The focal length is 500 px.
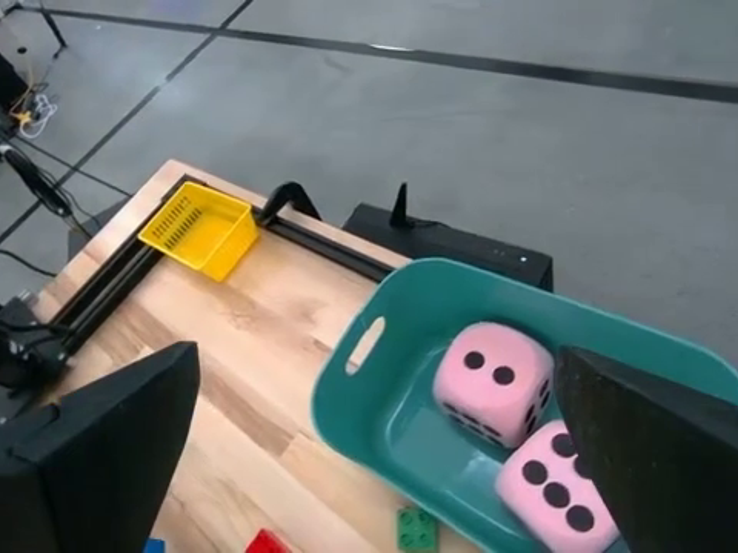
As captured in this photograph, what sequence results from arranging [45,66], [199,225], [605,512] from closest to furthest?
[605,512] → [199,225] → [45,66]

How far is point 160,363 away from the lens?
9.0 centimetres

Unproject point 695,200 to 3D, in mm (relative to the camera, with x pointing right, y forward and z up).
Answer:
(962, 1538, 225)

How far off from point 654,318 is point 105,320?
1.329 metres

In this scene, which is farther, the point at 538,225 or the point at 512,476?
the point at 538,225

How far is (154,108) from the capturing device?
2849 mm

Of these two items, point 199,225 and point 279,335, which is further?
point 199,225

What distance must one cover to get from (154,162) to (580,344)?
100.35 inches

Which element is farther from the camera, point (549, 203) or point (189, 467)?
point (549, 203)

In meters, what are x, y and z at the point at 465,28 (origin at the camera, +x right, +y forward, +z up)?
(0.445, 2.363, 1.160)

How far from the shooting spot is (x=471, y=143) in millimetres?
1938

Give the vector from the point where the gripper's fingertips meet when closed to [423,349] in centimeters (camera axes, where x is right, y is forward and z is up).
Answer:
(5.3, 40.9, -5.6)

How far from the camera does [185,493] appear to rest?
522 mm

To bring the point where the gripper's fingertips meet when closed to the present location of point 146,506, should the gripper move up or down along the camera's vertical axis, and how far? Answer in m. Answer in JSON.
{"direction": "down", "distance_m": 0.020}

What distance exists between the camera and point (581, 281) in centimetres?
149.5

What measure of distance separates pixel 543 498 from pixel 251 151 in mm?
2207

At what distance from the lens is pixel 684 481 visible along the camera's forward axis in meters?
0.076

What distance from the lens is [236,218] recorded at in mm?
715

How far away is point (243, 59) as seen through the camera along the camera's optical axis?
285.6 cm

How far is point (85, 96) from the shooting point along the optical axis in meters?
3.228

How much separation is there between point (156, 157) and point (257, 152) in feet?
2.118

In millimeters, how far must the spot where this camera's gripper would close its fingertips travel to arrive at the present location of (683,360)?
334

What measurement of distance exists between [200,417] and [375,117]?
1.849 meters

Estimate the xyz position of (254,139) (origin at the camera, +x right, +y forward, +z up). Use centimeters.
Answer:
(-55.3, 236.7, 66.2)

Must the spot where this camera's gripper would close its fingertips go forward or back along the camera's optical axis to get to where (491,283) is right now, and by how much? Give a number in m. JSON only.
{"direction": "forward", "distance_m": 0.322}

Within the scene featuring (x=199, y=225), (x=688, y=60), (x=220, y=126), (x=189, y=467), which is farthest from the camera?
(x=220, y=126)

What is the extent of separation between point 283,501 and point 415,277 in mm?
258
